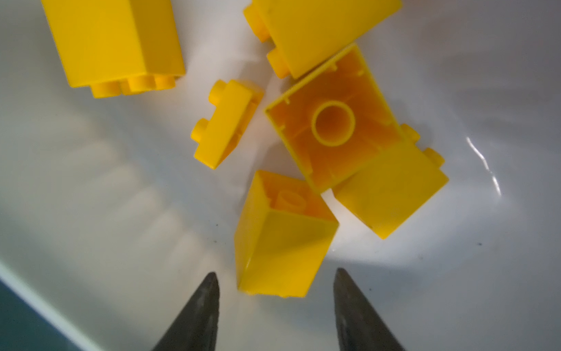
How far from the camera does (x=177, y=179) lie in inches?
4.75

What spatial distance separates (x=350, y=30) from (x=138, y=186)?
10.8cm

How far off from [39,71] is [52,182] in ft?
0.144

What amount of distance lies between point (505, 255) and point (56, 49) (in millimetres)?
218

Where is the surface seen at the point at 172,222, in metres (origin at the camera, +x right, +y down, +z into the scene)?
(-0.054, 0.021, 0.115)

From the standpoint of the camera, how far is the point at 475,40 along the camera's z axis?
0.253 feet

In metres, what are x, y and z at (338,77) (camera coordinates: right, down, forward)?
(0.019, -0.030, 0.073)

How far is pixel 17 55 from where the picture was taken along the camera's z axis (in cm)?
8.0

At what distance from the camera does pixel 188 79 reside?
0.104 meters

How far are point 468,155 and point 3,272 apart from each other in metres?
0.176

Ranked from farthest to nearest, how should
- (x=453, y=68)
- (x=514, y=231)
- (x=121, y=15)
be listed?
(x=514, y=231), (x=453, y=68), (x=121, y=15)

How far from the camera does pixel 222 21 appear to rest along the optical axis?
0.095m

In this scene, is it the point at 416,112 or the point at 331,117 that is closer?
the point at 331,117

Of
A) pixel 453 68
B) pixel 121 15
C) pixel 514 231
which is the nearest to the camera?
pixel 121 15

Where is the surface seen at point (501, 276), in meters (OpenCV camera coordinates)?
(0.099, 0.042, 0.112)

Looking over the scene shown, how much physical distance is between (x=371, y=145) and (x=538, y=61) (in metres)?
0.051

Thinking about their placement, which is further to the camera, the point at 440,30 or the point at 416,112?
the point at 416,112

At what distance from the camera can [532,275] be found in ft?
0.342

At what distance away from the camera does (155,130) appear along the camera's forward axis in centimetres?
11.3

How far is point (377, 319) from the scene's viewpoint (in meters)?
0.070

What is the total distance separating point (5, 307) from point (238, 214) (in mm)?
198

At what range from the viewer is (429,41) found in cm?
9.1
